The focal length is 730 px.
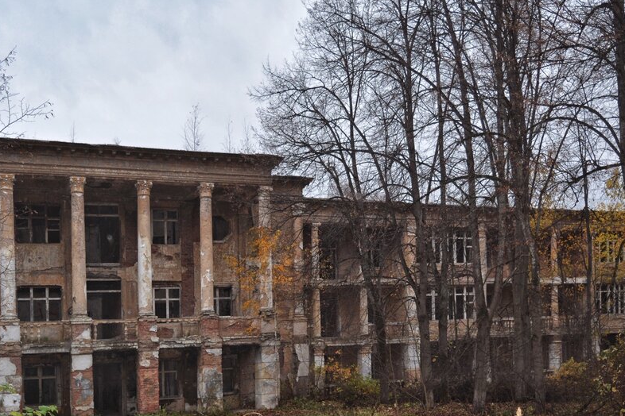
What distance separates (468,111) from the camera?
20.6 meters

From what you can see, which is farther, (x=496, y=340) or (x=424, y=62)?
(x=496, y=340)

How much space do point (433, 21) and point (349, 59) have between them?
315cm

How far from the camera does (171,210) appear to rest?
30.2 m

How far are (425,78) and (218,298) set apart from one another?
49.0 feet

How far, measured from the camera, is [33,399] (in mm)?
27456

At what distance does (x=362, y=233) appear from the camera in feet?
75.4

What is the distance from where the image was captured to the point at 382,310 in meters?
23.8

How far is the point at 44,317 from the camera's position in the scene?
27809 mm

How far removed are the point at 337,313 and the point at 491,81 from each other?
16.7 meters

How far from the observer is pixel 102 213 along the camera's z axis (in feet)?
95.3

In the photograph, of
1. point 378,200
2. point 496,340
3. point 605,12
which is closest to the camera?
point 605,12

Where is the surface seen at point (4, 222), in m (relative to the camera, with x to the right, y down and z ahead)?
(-10.06, 0.48, 23.46)

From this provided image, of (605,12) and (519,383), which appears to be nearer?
(605,12)

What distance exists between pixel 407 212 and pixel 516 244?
20.0ft

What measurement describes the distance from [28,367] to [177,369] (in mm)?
5772

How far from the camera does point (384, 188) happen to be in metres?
21.8

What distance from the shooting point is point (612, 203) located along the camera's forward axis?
3569 centimetres

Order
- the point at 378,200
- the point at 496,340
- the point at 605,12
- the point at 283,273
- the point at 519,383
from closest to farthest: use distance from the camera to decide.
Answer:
1. the point at 605,12
2. the point at 519,383
3. the point at 378,200
4. the point at 283,273
5. the point at 496,340

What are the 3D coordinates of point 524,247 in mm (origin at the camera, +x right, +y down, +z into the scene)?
(5348, 998, 18488)

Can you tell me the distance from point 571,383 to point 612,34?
1332 cm

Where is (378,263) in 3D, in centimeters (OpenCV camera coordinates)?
(220, 184, 2418)

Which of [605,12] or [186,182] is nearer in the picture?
[605,12]
